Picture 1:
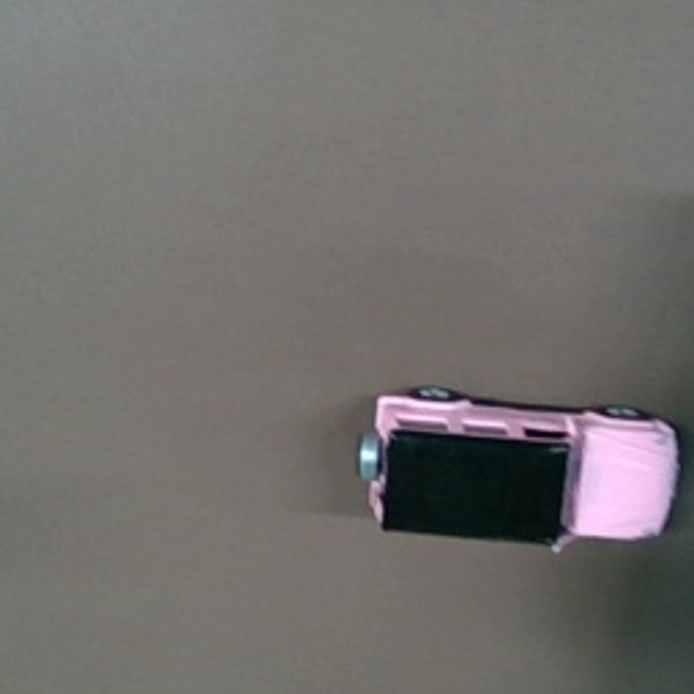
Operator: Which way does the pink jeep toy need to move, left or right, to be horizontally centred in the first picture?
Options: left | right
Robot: left
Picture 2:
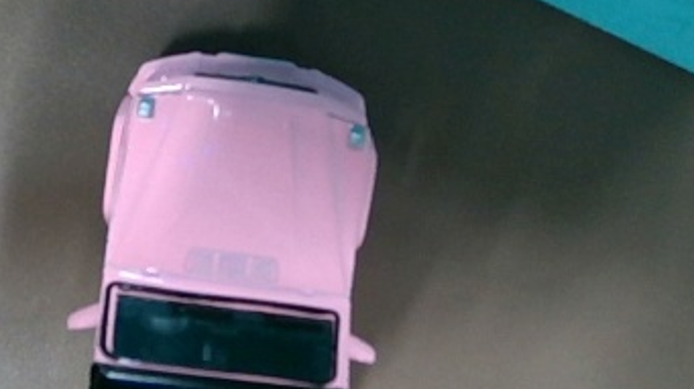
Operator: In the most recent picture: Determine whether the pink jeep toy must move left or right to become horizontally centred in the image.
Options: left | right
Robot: right
